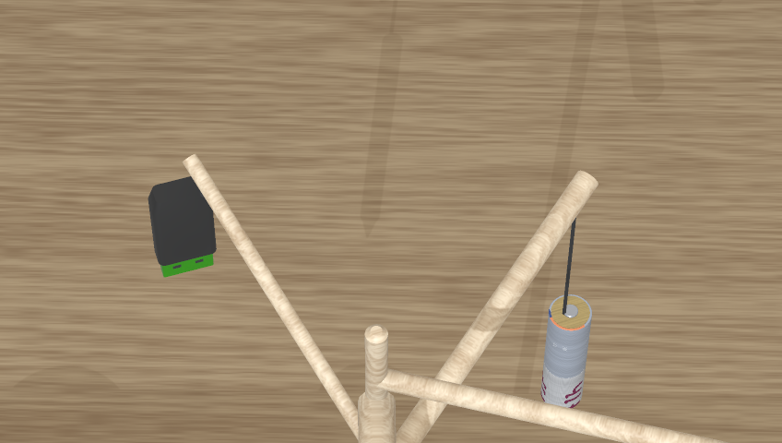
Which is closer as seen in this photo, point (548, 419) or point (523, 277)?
point (548, 419)

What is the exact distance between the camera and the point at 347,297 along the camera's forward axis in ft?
7.26

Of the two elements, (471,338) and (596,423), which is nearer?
(596,423)

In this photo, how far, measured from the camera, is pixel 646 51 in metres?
2.37

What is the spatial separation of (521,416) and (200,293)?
1340 millimetres

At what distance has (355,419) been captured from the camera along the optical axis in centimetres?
95.0

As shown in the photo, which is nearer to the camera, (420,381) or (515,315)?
(420,381)

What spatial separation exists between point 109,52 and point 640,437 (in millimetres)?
1546

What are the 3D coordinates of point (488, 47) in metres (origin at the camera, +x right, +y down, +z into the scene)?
(0.090, -0.161, 2.375)

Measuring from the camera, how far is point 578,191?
3.289ft

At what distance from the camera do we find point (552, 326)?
1.08 meters

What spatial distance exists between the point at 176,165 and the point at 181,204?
133.3 cm

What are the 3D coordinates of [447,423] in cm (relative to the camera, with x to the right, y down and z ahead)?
(4.7, 16.8, 214.1)

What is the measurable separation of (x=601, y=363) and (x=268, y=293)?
124.6 centimetres

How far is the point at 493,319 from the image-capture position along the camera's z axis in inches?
38.83

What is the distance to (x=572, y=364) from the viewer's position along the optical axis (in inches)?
43.08

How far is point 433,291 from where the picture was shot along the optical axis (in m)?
2.22
